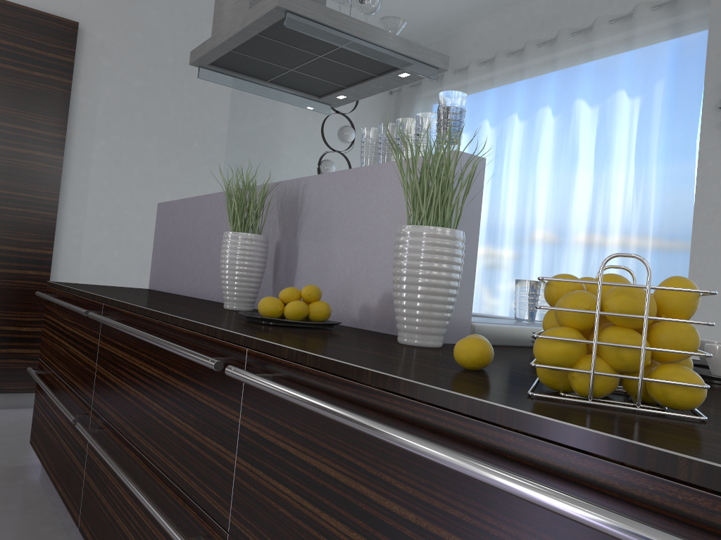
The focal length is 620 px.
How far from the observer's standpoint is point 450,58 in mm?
6042

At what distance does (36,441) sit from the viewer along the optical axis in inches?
109

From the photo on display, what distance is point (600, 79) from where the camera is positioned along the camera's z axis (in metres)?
4.54

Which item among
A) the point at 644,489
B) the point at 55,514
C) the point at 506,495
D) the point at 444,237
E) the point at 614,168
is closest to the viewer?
the point at 644,489

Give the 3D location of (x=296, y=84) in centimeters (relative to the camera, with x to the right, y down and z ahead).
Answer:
(-35, -102, 341)

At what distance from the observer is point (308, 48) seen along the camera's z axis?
2883 mm

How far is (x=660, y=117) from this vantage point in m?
4.21

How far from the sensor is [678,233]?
397cm

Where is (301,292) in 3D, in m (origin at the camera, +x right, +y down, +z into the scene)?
(-0.14, 0.05, 1.54)

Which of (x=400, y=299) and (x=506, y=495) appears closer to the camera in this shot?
(x=506, y=495)

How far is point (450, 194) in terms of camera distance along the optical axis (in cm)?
127

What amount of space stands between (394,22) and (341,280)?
175 cm

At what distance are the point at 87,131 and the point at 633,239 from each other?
3726mm

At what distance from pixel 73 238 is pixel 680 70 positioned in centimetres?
411

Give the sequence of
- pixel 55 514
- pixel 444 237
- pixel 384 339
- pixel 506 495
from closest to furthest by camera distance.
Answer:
pixel 506 495, pixel 444 237, pixel 384 339, pixel 55 514

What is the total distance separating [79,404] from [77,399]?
33 millimetres

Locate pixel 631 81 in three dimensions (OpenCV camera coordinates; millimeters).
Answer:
(1878, -1306, 4331)

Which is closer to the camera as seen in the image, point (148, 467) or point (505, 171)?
point (148, 467)

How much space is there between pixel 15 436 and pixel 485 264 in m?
3.61

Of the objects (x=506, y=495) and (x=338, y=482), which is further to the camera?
(x=338, y=482)

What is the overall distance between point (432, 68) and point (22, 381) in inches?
123

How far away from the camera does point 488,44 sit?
564 centimetres

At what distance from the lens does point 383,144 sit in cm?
171
